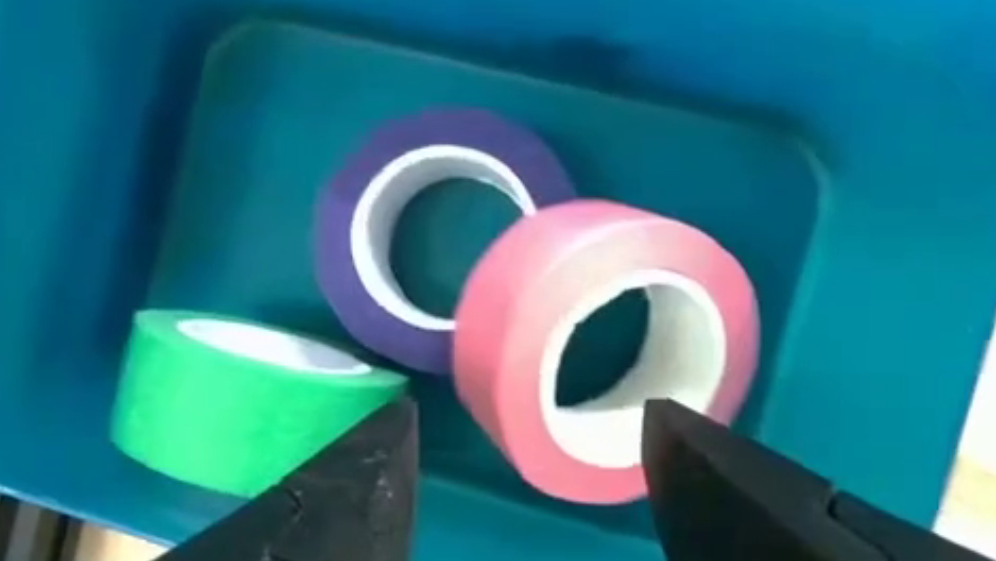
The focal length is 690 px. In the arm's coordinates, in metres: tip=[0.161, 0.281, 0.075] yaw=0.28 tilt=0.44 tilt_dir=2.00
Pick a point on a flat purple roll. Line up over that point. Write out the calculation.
Flat purple roll: pixel (419, 209)
Spot straight below the gripper: (529, 432)
Offset right in the image ≈ -0.028 m
Offset up in the image ≈ 0.055 m
Image right, in the arm's axes = (cos(yaw), sin(yaw)) = (cos(0.28), sin(0.28)) = (0.961, 0.276)
Image up, in the arm's axes = (-sin(yaw), cos(yaw)) = (-0.276, 0.961)
Move = offset right × image right + offset up × image up = -0.028 × (0.961, 0.276) + 0.055 × (-0.276, 0.961) = (-0.042, 0.045) m
Goal = tip + move = (0.161, 0.281) + (-0.042, 0.045) = (0.119, 0.326) m
Length of the move = √((-0.042)² + 0.045²) = 0.062 m
Already lined up (within 0.02 m)? 0.062 ≥ 0.02, so no
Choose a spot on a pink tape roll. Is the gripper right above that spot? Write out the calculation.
Pink tape roll: pixel (602, 358)
Spot straight below the gripper: (529, 432)
Offset right in the image ≈ 0.019 m
Offset up in the image ≈ 0.015 m
Image right, in the arm's axes = (cos(yaw), sin(yaw)) = (cos(0.28), sin(0.28)) = (0.961, 0.276)
Image up, in the arm's axes = (-sin(yaw), cos(yaw)) = (-0.276, 0.961)
Move = offset right × image right + offset up × image up = 0.019 × (0.961, 0.276) + 0.015 × (-0.276, 0.961) = (0.014, 0.020) m
Goal = tip + move = (0.161, 0.281) + (0.014, 0.020) = (0.175, 0.301) m
Length of the move = √(0.014² + 0.020²) = 0.024 m
Lined up (within 0.02 m)? 0.024 ≥ 0.02, so no
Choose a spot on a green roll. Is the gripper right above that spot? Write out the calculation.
Green roll: pixel (228, 400)
Spot straight below the gripper: (529, 432)
Offset right in the image ≈ -0.058 m
Offset up in the image ≈ 0.006 m
Image right, in the arm's axes = (cos(yaw), sin(yaw)) = (cos(0.28), sin(0.28)) = (0.961, 0.276)
Image up, in the arm's axes = (-sin(yaw), cos(yaw)) = (-0.276, 0.961)
Move = offset right × image right + offset up × image up = -0.058 × (0.961, 0.276) + 0.006 × (-0.276, 0.961) = (-0.057, -0.010) m
Goal = tip + move = (0.161, 0.281) + (-0.057, -0.010) = (0.104, 0.271) m
Length of the move = √((-0.057)² + (-0.010)²) = 0.058 m
Lined up (within 0.02 m)? 0.058 ≥ 0.02, so no
